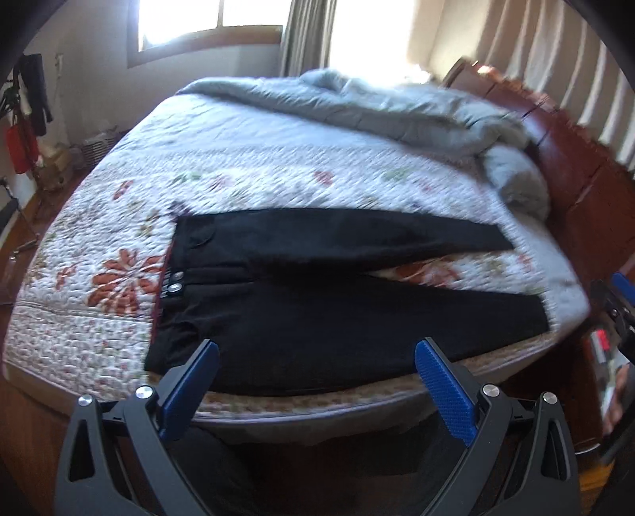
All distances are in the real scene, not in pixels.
### Between the spot at pixel (197, 195) and the spot at pixel (458, 130), how far is it? No need to be exact.
They're about 985 mm apart.

### Can you measure the spot at pixel (439, 124) to the spot at pixel (177, 322)? No need to be exact.
roughly 1073 mm

### What's the depth of the spot at pixel (197, 195) in this frame? No need to be exact.
About 532 mm from the camera.

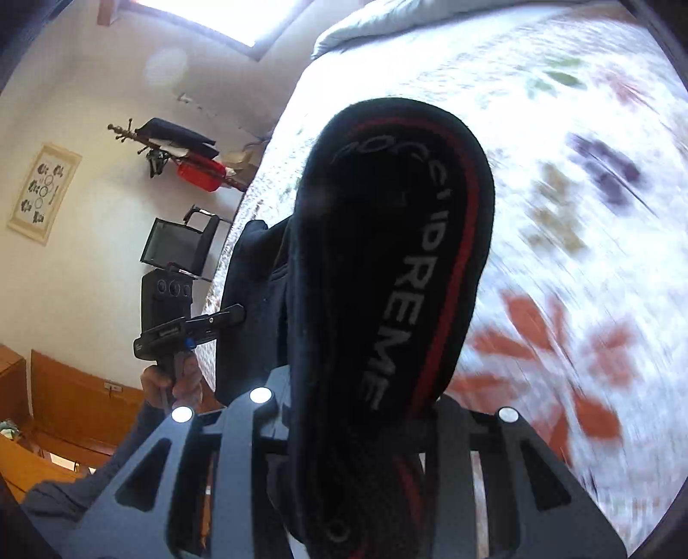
### Between the spot at pixel (543, 197) and the spot at pixel (136, 390), how far is it? No need to be exact.
They're about 2943 mm apart.

### Can you measure the spot at pixel (193, 163) to the spot at pixel (501, 228)? No need to be exact.
roughly 2497 mm

### What's the depth of the spot at pixel (193, 163) in this frame? No need to be exact.
About 1921 mm from the camera.

